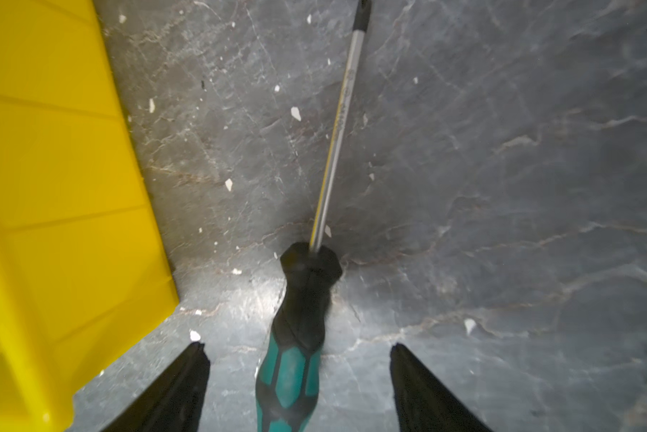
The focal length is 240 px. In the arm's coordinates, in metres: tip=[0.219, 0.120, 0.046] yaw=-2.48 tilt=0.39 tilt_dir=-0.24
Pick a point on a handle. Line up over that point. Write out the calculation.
Handle: pixel (292, 373)
Spot straight below the gripper: (314, 329)
Gap right in the image ≈ -0.009 m
Gap up in the image ≈ -0.020 m
Image right, in the arm's axes = (cos(yaw), sin(yaw)) = (cos(-2.48), sin(-2.48)) = (-0.789, -0.614)
Image up, in the arm's axes = (-sin(yaw), cos(yaw)) = (0.614, -0.789)
Move = gap right × image right + gap up × image up = -0.009 × (-0.789, -0.614) + (-0.020) × (0.614, -0.789) = (-0.005, 0.021) m
Target = tip + move = (0.219, 0.120) + (-0.005, 0.021) = (0.214, 0.141) m
Distance to move = √((-0.005)² + 0.021²) = 0.022 m
Already lined up (within 0.02 m)? 0.022 ≥ 0.02, so no
